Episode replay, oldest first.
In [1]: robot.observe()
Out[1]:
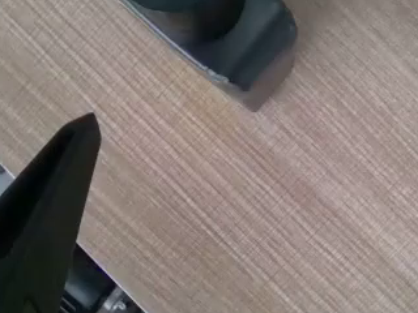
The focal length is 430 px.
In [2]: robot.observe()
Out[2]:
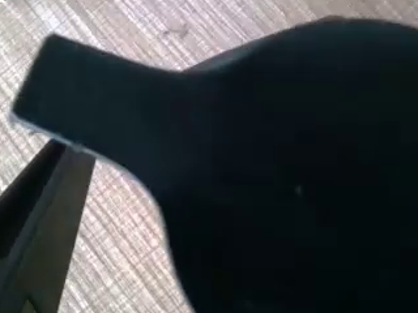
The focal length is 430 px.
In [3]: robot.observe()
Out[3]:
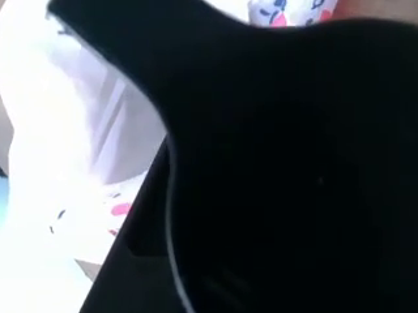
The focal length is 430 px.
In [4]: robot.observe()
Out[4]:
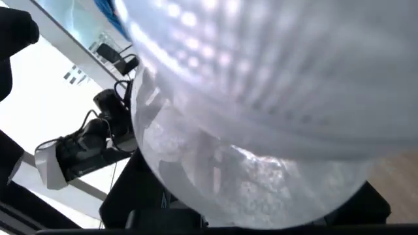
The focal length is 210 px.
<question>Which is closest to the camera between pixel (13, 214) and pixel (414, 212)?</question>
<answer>pixel (13, 214)</answer>
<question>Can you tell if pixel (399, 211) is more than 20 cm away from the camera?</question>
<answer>Yes.</answer>
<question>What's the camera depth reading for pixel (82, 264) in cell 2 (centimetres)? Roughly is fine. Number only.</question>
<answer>17</answer>
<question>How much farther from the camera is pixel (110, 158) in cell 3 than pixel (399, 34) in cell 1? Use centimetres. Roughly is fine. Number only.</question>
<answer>11</answer>
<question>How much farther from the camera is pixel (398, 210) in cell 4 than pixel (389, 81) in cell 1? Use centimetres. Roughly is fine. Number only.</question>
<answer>16</answer>
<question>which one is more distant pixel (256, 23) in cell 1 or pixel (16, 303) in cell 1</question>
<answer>pixel (256, 23) in cell 1</answer>
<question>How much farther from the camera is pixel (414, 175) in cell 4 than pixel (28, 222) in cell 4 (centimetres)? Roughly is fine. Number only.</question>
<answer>16</answer>
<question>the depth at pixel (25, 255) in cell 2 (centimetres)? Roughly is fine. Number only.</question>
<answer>8</answer>
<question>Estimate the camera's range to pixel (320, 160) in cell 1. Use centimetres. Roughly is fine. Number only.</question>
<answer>23</answer>
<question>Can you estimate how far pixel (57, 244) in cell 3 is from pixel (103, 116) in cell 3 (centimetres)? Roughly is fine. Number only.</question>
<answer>12</answer>
